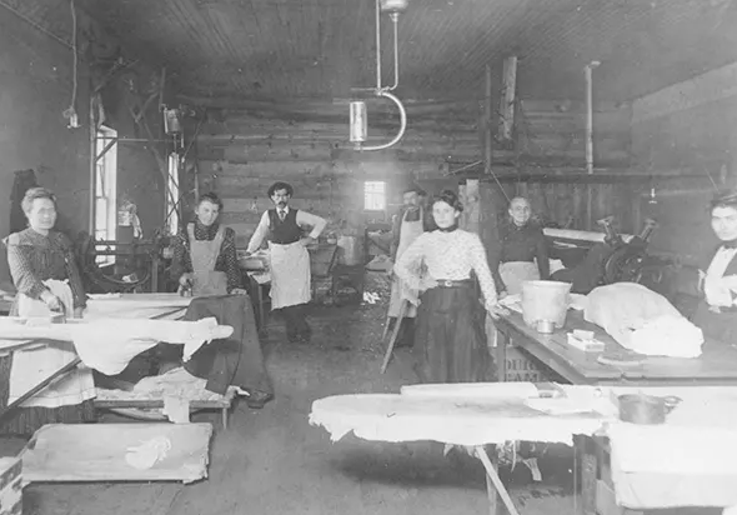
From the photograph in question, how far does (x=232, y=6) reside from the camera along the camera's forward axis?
8261mm

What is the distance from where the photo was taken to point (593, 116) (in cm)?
1447

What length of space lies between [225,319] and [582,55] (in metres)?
7.95

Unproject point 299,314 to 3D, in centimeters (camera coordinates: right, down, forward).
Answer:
(-102, 83, 960)

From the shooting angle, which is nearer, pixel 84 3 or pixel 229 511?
pixel 229 511

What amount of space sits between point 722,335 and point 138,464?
13.6ft

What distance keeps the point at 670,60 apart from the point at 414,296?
7.13m

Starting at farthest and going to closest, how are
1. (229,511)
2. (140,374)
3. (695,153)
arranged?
(695,153) → (140,374) → (229,511)

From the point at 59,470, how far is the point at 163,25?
6643mm

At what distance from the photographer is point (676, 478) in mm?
2665

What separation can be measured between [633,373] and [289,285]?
632cm

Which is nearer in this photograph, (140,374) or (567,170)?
(140,374)

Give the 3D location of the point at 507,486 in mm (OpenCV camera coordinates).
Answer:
(971, 1599, 4633)

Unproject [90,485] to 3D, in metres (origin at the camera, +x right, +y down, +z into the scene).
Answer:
(-1.91, 1.56, 4.48)

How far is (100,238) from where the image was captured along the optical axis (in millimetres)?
9634

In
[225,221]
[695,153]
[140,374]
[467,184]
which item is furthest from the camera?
[225,221]

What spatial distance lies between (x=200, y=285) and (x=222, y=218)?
7.81 metres

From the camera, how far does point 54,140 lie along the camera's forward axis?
7612 mm

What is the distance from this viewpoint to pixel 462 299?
579 centimetres

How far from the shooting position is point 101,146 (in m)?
9.66

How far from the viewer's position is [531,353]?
4.82 metres

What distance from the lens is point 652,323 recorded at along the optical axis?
4.05 m
